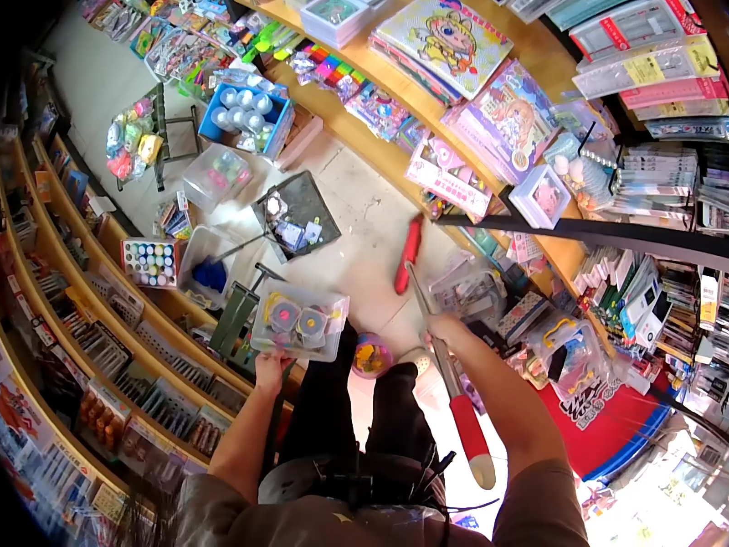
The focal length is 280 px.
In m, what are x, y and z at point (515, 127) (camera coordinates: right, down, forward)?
(0.282, -0.282, 0.424)

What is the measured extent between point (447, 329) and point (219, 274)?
897 millimetres

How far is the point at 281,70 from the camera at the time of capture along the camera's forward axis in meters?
0.841

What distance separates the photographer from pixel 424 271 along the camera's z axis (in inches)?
44.50

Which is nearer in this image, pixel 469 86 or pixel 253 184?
pixel 469 86

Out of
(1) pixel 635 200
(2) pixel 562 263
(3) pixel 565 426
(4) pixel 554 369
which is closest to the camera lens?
(1) pixel 635 200

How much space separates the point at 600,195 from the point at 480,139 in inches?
10.48

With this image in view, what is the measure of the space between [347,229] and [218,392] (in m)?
0.783

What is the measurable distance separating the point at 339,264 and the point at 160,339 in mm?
750

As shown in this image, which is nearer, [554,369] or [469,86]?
[469,86]

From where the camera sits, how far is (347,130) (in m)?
0.940

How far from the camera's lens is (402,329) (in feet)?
4.108

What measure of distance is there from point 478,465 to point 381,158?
3.267 ft

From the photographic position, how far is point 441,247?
1121mm

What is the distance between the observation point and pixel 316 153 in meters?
1.008

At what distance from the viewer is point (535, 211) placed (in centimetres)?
44.2

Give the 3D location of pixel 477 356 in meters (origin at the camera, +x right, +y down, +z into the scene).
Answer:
(0.165, 0.122, 0.377)

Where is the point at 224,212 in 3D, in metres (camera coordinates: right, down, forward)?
(-0.564, -0.241, 1.006)

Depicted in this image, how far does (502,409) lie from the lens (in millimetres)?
297

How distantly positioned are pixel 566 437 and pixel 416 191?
127.3 centimetres

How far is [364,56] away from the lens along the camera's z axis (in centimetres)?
42.5

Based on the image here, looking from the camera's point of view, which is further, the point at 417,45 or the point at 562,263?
the point at 562,263

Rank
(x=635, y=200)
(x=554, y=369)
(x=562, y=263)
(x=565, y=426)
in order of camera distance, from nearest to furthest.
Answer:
(x=635, y=200) → (x=562, y=263) → (x=554, y=369) → (x=565, y=426)
